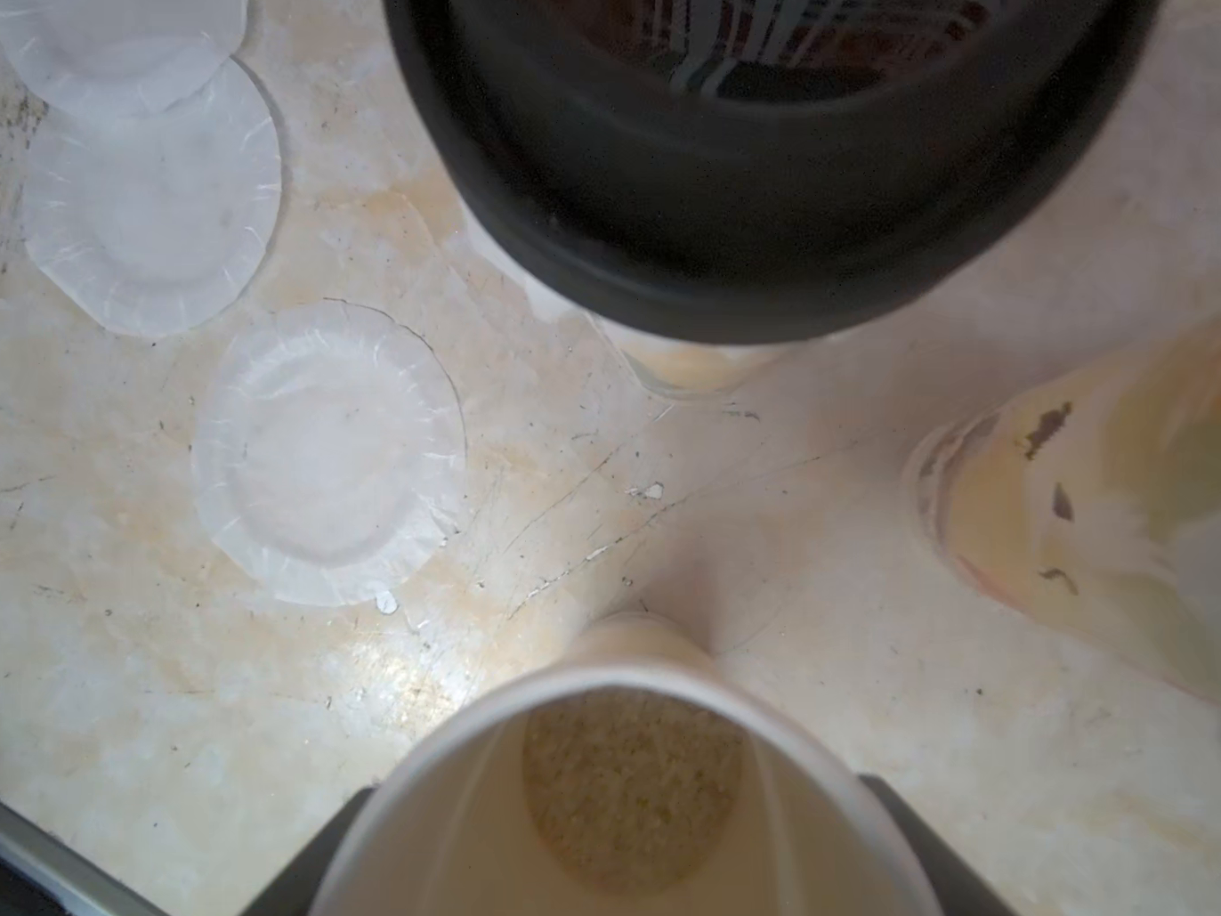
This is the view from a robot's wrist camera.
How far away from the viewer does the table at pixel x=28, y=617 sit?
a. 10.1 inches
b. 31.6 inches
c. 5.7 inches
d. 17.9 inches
a
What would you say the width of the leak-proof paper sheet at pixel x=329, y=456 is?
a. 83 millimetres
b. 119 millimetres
b
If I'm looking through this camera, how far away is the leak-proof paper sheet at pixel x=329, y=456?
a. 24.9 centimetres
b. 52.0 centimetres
a
